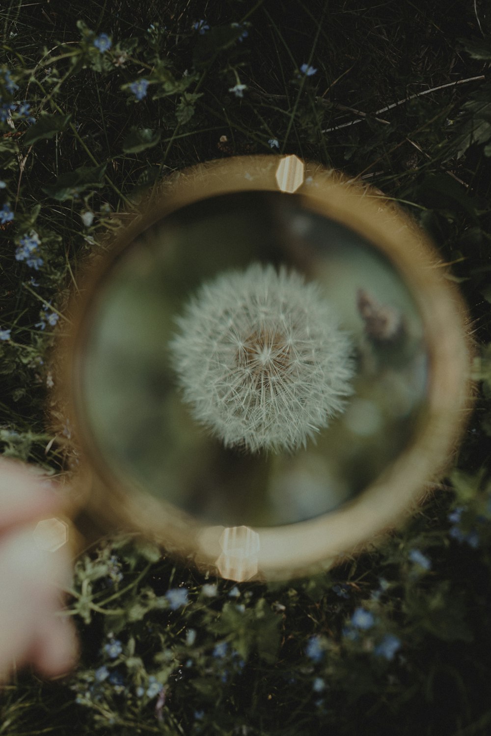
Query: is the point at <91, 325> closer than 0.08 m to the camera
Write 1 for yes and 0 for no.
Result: 0
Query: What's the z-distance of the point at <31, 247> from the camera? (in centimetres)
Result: The distance between the lens and the point at <31, 247> is 18.3 cm.
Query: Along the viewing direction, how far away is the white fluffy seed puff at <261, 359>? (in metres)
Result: The white fluffy seed puff at <261, 359> is at a depth of 0.163 m.
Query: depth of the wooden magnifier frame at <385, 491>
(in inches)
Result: The distance between the lens and the wooden magnifier frame at <385, 491> is 5.7 in.
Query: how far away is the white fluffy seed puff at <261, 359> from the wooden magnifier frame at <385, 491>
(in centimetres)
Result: The distance separating the wooden magnifier frame at <385, 491> and the white fluffy seed puff at <261, 359> is roughly 4.3 cm.
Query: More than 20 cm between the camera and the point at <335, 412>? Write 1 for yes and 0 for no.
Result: 0
